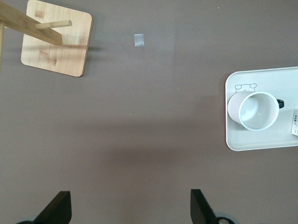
Is the spot at (110, 26) out past 0.2 meters from the camera? Answer yes or no.
yes

What's the distance to the spot at (138, 118) from the camera position?
approx. 0.560 meters

Between the tray at (269, 142) and the spot at (230, 25), what's the distance?
approx. 0.342 meters

The spot at (14, 77): more than 0.2 meters from the lens or not? Answer yes or no.
yes

